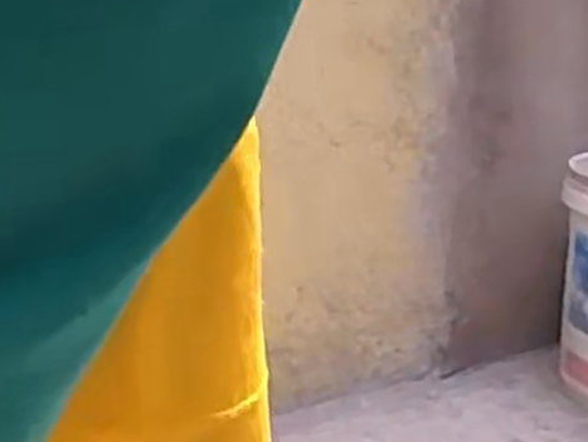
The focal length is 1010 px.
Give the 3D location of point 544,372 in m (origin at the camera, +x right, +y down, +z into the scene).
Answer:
(0.361, 0.218, 1.446)

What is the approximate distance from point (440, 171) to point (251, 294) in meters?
0.977

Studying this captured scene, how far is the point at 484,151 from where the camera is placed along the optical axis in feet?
4.724

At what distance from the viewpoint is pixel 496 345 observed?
1.478 metres

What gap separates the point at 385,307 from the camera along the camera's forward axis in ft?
4.472

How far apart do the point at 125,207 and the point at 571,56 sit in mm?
1310

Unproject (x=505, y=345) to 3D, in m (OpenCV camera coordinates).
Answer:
(0.312, 0.184, 1.481)

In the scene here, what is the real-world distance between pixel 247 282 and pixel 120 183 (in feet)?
0.773

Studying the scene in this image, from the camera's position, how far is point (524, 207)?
1.450 m

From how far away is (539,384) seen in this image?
1440 mm

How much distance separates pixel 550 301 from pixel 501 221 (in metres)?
0.142

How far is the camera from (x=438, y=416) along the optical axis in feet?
4.327

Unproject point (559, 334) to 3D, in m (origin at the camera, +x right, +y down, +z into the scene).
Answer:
(0.380, 0.162, 1.438)

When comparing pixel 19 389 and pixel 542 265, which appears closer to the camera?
pixel 19 389

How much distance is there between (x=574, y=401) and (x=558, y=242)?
0.229 metres

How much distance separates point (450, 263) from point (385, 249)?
0.124 m

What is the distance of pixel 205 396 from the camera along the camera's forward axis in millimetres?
441

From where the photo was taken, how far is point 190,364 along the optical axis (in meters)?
0.439

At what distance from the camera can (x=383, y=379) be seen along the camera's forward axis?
1402mm
